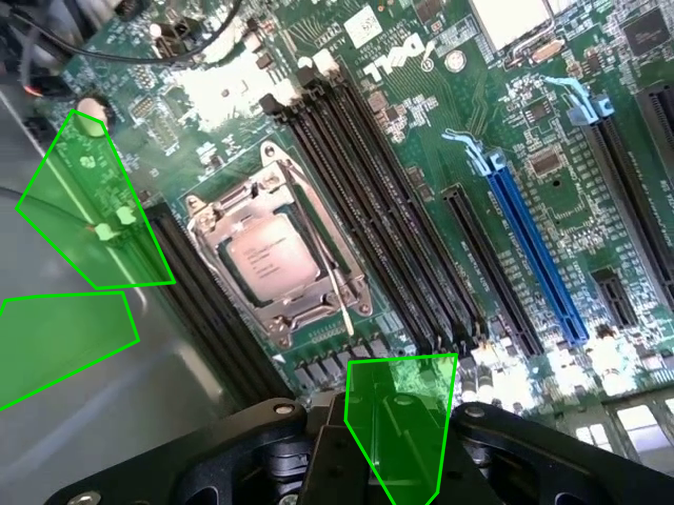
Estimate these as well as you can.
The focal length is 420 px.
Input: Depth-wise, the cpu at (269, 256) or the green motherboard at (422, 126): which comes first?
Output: The green motherboard
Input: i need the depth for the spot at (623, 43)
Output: About 154 millimetres
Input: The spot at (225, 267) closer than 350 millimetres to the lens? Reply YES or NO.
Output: YES
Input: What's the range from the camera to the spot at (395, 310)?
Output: About 214 millimetres
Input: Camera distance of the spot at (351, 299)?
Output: About 218 millimetres
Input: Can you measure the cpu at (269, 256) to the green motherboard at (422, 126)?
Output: About 100 millimetres
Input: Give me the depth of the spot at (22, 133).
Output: About 233 millimetres
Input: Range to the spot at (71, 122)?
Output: About 235 millimetres
